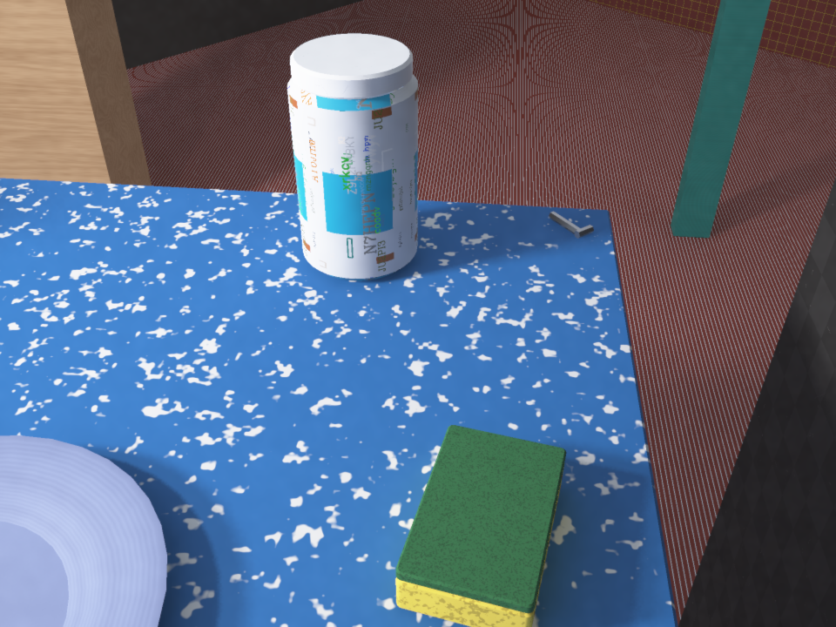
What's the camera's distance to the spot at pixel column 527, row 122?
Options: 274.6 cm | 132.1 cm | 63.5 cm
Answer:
274.6 cm
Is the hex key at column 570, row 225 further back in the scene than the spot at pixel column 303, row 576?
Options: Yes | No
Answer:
Yes
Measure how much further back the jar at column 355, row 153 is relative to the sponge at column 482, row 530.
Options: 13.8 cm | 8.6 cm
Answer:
13.8 cm
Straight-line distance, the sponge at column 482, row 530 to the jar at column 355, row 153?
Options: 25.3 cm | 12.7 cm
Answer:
25.3 cm
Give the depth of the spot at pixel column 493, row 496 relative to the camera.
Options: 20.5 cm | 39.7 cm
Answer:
39.7 cm
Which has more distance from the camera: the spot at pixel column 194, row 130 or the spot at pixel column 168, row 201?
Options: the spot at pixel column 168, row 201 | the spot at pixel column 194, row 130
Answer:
the spot at pixel column 194, row 130
